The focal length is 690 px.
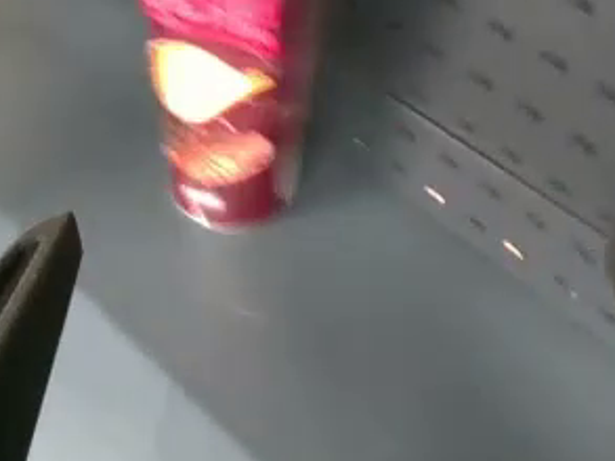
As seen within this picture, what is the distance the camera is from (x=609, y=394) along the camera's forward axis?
334mm

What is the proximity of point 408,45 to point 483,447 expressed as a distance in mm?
194

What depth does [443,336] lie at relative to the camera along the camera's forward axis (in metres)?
0.343

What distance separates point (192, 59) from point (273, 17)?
0.040 metres

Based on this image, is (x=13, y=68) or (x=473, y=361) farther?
(x=13, y=68)

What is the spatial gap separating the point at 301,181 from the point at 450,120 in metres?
0.093

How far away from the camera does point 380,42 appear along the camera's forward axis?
0.347 metres

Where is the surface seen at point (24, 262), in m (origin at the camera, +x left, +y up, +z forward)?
(0.043, -0.005, 0.104)

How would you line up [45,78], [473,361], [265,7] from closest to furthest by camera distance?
[265,7] → [473,361] → [45,78]

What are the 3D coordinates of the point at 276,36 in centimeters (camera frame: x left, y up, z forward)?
(1.2, 7.6, 27.3)

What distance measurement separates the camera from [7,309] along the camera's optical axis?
0.304 ft

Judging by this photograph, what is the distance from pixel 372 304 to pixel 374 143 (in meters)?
0.097

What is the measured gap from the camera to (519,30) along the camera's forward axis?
0.295 m

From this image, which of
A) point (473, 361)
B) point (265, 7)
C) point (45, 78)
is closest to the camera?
point (265, 7)

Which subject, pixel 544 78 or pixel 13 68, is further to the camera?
pixel 13 68

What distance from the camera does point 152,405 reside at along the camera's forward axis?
302 mm

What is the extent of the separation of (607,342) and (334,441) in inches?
6.15

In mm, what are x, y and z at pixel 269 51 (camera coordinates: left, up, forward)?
(15, 72, 278)

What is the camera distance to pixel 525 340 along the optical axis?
1.140 ft

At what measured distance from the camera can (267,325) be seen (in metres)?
0.334

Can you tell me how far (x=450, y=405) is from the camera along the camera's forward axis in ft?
1.049

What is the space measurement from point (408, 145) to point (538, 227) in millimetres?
81

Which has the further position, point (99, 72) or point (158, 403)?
point (99, 72)
